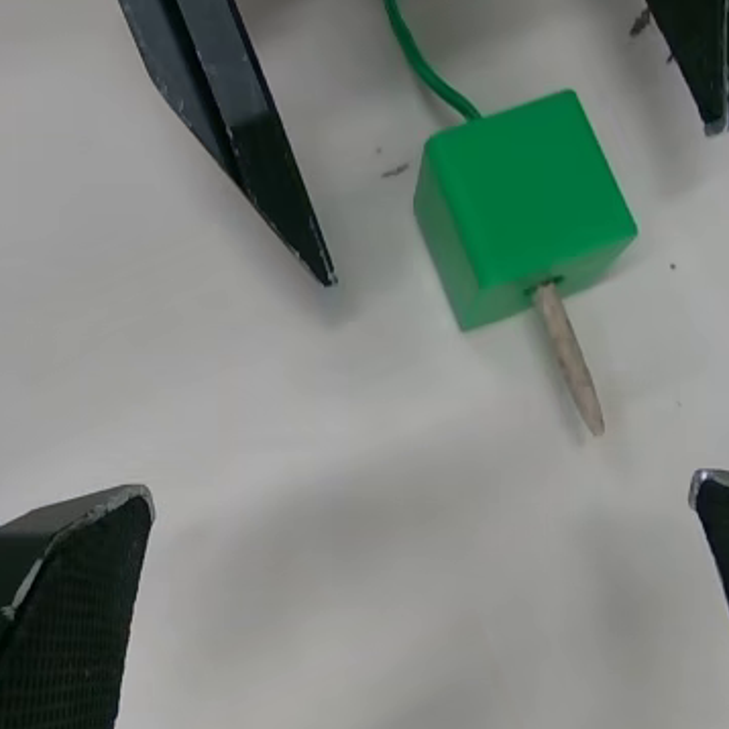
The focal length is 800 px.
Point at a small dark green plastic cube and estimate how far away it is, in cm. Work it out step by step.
Position in the image: (522, 208)
Edge pixels: (429, 243), (610, 171)
Apparent span = sqrt((610 - 429)^2 + (243 - 171)^2) = 195 px
Physical span ≈ 3.5 cm
Depth = focal length * physical span / apparent span = 800 * 3.5 / 195 = 14.4 cm
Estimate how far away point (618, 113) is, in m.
0.16
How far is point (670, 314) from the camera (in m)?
0.16
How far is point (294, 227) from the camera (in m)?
0.13
